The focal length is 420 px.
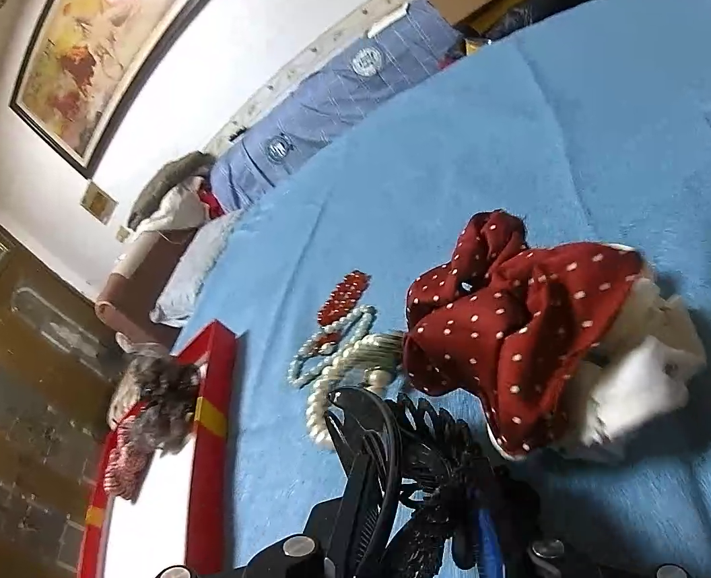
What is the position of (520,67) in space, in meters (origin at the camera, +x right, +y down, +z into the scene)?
(0.178, -0.270, 0.408)

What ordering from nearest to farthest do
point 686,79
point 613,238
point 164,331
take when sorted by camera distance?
point 613,238 → point 686,79 → point 164,331

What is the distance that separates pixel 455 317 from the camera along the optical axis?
121 mm

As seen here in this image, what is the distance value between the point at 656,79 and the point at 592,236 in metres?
0.19

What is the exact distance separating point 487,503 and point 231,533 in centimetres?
21.9

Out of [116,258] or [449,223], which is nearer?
[449,223]

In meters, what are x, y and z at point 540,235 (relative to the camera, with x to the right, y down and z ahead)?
(0.100, -0.032, 0.211)

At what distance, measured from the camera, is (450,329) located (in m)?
0.12

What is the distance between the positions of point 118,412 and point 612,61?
10.562 feet

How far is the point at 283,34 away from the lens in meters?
1.66

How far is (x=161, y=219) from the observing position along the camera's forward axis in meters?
1.92

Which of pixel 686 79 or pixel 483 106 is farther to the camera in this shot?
pixel 483 106

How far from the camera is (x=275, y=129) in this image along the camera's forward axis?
1.79m

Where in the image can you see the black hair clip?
[431,488]

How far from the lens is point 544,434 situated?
99 mm

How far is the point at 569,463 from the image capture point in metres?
0.12

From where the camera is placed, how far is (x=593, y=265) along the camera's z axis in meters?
0.10

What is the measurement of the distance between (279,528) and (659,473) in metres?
0.20
